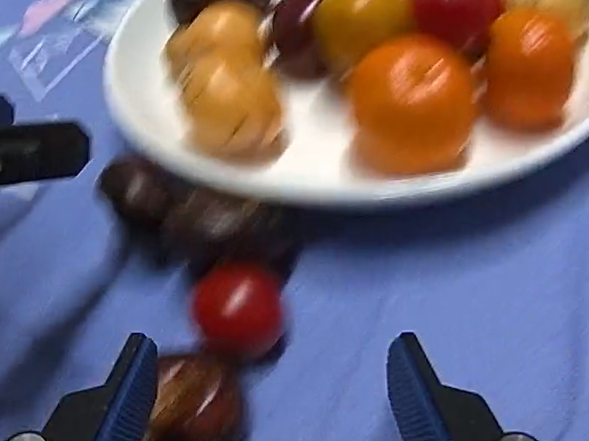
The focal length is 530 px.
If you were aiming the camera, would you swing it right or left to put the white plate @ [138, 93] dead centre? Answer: left
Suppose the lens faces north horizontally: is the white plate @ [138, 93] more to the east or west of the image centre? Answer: west
